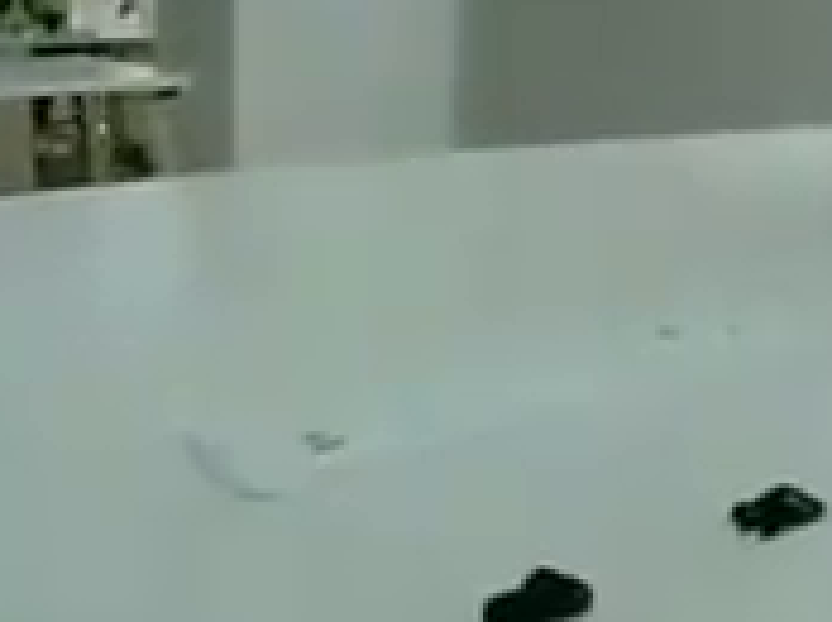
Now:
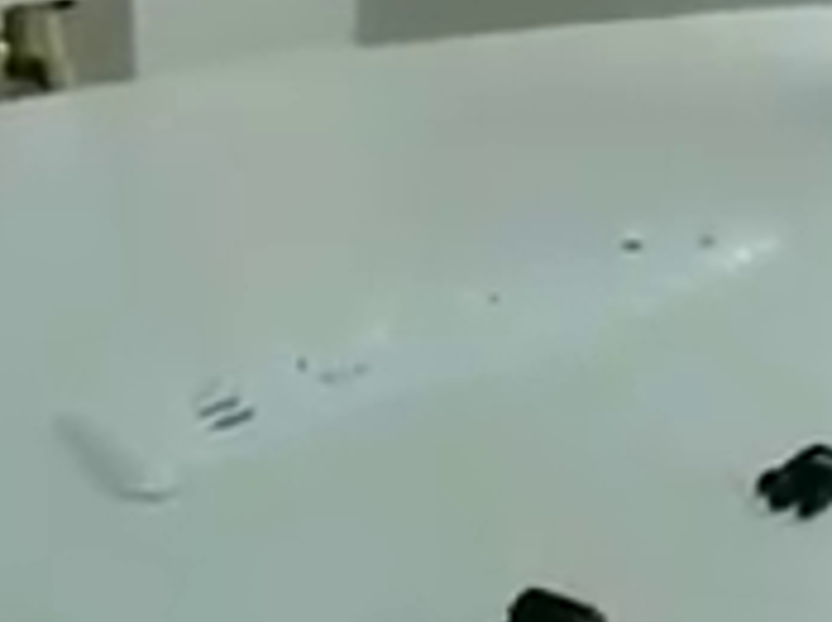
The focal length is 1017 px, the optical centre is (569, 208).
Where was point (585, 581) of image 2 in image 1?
[596, 577]
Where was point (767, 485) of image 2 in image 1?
[740, 513]
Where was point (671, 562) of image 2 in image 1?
[659, 562]
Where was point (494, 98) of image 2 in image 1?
[568, 202]
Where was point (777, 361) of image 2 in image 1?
[775, 426]
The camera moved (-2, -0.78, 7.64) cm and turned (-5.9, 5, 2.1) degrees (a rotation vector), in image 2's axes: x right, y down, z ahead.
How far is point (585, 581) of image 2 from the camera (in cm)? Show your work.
Match in image 1: (596, 577)
Lens distortion: too large to triangulate
Estimated depth: about 22.2 cm
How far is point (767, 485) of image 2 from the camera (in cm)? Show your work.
Match in image 1: (740, 513)
Lens distortion: too large to triangulate
Estimated depth: about 25.7 cm
